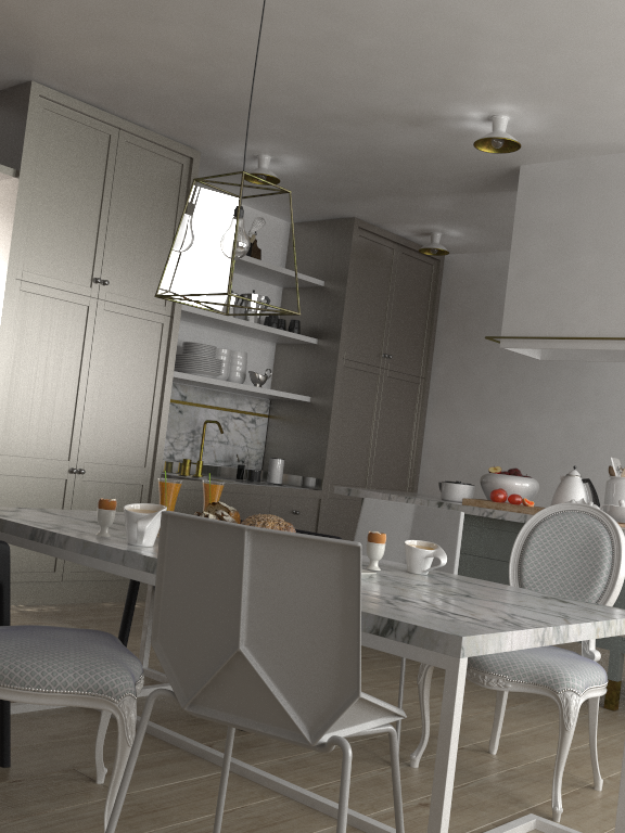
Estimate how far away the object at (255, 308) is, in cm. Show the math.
Edge pixels: (254, 290), (254, 321)
True size ≈ 18.4 cm
Size in the image = 321 - 290 = 31 px
Focal length ≈ 960 px
Depth = focal length · true size / size in the image = 960 · 18.4 / 31 = 569.8 cm
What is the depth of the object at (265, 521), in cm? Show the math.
Edge pixels: (241, 521), (295, 528)
True size ≈ 14.9 cm
Size in the image = √((295 - 241)² + (528 - 521)²) = 54 px
Depth = focal length · true size / size in the image = 960 · 14.9 / 54 = 264.9 cm
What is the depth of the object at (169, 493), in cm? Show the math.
Edge pixels: (177, 476), (168, 511)
True size ≈ 9.9 cm
Size in the image = √((177 - 168)² + (511 - 476)²) = 36 px
Depth = focal length · true size / size in the image = 960 · 9.9 / 36 = 264.0 cm
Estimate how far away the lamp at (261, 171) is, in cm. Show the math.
Edge pixels: (245, 180), (280, 180)
True size ≈ 18.0 cm
Size in the image = 280 - 245 = 35 px
Depth = focal length · true size / size in the image = 960 · 18.0 / 35 = 493.7 cm
